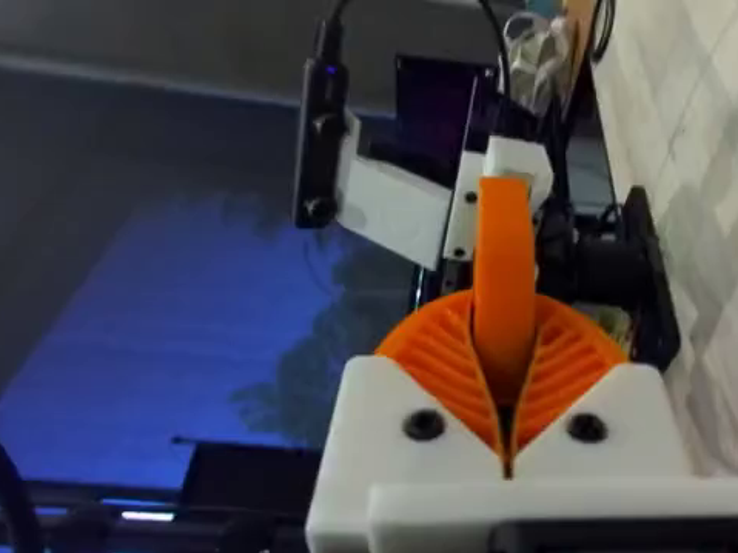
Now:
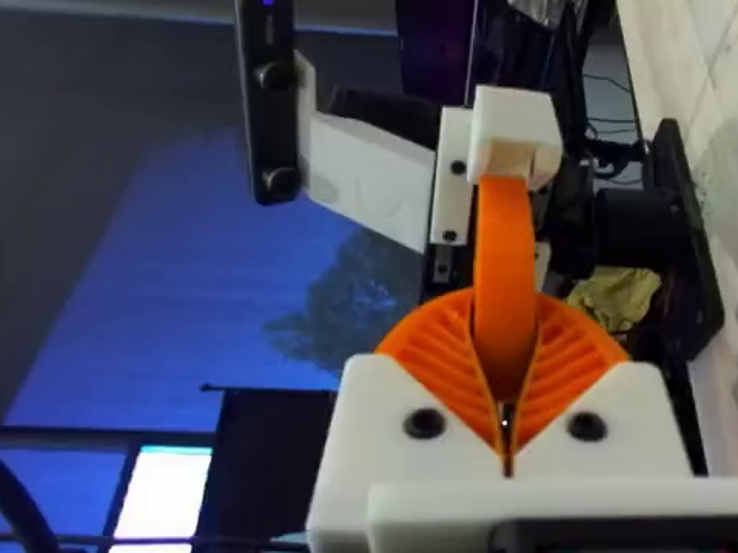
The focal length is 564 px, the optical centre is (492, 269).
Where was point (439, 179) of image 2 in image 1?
[455, 208]
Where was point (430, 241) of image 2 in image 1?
[442, 258]
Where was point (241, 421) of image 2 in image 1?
[210, 474]
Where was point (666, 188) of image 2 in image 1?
[634, 241]
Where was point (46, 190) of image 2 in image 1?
[35, 240]
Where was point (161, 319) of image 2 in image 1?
[134, 374]
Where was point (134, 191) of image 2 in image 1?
[124, 246]
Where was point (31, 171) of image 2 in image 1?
[22, 221]
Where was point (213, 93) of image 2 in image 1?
[212, 158]
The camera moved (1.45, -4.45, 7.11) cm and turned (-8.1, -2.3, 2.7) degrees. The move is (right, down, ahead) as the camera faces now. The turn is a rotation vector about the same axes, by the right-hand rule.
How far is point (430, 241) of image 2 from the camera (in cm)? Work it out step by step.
In image 1: (442, 258)
Lens distortion: small
With the camera's turn undone = (442, 258) rotated by (8.1, 2.3, -2.7) degrees = (462, 180)
Disparity in y = 180 - 241 = -61 px
Pixels from centre = 180 - 269 = -89 px
Depth = (focal length * move down - pixels from centre * move ahead) / disparity = (564 * (-4.45) - (-89) * 7.11) / (-61) = (-2509.8 - (-632.79)) / (-61) = -1877.01 / (-61) = 30.8 cm
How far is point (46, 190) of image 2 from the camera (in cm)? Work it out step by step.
In image 1: (35, 240)
Lens distortion: small
With the camera's turn undone = (35, 240) rotated by (8.1, 2.3, -2.7) degrees = (62, 182)
Disparity in x = 62 - 46 = 16 px
Pixels from centre = 62 - 492 = -430 px
Depth = (focal length * move right - pixels from centre * move ahead) / disparity = (564 * 1.45 - (-430) * 7.11) / 16 = (817.8 - (-3057.3)) / 16 = 3875.1 / 16 = 242.2 cm
